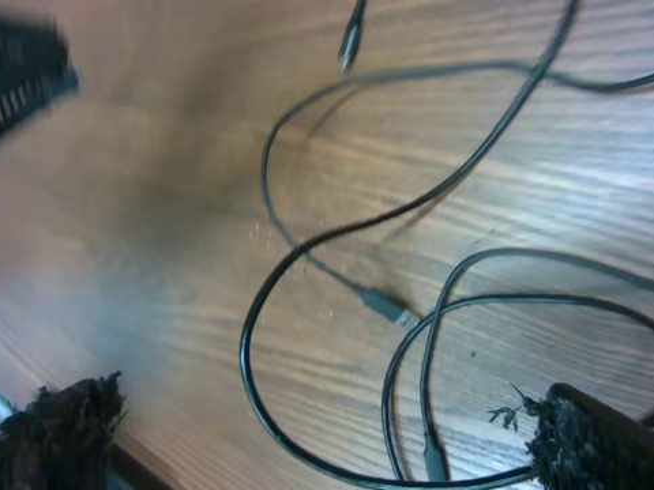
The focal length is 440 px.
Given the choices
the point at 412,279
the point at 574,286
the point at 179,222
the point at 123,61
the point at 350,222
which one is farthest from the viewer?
the point at 123,61

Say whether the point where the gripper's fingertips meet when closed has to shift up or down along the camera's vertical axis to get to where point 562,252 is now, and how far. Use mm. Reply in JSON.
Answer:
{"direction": "up", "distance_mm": 30}

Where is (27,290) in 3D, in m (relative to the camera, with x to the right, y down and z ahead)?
(-0.407, 0.062, 0.603)

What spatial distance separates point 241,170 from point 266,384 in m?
0.184

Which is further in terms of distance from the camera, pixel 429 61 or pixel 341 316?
pixel 341 316

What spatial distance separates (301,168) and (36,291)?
0.459m

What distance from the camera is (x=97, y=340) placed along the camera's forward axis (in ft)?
1.682

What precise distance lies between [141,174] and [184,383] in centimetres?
21.6

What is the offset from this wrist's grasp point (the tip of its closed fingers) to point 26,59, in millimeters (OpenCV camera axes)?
(-115, -105, 72)

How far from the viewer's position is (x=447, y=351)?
0.289 meters

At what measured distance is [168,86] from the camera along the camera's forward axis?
432 mm

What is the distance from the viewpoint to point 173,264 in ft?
1.427

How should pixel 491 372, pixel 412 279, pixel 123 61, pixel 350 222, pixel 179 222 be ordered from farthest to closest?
1. pixel 123 61
2. pixel 179 222
3. pixel 350 222
4. pixel 412 279
5. pixel 491 372

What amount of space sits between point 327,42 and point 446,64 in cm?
9.7

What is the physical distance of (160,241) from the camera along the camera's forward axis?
1.462 feet

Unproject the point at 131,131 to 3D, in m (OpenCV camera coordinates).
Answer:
(-0.205, -0.120, 0.465)

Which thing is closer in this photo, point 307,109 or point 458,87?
point 458,87

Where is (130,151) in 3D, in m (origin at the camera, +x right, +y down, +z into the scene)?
(-0.208, -0.099, 0.468)

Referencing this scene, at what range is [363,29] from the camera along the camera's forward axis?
315mm

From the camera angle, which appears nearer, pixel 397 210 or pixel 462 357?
pixel 462 357

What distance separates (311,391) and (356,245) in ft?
0.401

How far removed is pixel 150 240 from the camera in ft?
1.488

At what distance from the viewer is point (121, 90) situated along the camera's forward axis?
0.474 m

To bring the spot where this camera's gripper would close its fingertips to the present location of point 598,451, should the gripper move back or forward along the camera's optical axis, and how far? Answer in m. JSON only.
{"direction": "back", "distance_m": 0.020}

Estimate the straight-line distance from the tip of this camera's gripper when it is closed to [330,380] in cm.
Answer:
25.4

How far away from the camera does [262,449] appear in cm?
37.8

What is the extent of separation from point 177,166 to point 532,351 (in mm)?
343
